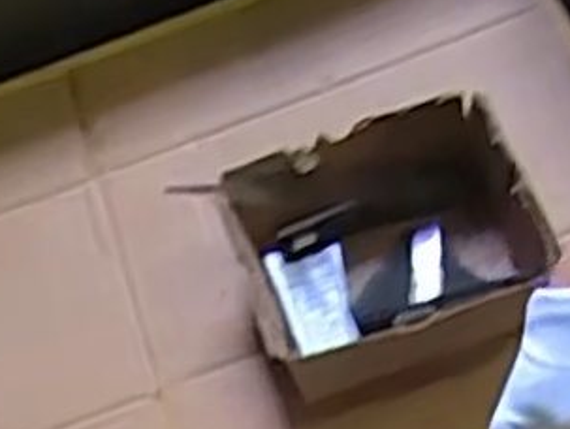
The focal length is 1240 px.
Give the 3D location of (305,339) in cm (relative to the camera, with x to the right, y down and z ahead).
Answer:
(1.5, 9.1, 90.1)

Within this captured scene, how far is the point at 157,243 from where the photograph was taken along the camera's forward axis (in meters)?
0.99

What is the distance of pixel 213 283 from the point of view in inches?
38.41

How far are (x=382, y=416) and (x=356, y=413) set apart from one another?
0.061ft

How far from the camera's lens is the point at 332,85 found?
1.03 metres

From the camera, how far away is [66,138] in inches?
41.72

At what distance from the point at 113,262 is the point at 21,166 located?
0.416ft

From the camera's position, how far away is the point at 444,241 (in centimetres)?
90.5

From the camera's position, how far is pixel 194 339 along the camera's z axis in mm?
946

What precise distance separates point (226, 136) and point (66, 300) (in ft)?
0.61

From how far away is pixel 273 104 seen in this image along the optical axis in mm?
1036

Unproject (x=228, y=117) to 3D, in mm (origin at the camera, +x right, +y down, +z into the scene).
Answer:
(-47, -80, 1039)

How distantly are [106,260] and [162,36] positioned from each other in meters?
0.23

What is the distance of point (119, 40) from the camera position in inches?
43.70

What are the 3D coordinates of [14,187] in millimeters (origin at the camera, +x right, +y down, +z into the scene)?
(-222, -22, 1040)

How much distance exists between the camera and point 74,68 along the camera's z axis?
110.0 cm

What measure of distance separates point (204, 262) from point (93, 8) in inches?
10.25

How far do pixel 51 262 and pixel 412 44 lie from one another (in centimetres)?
34.5
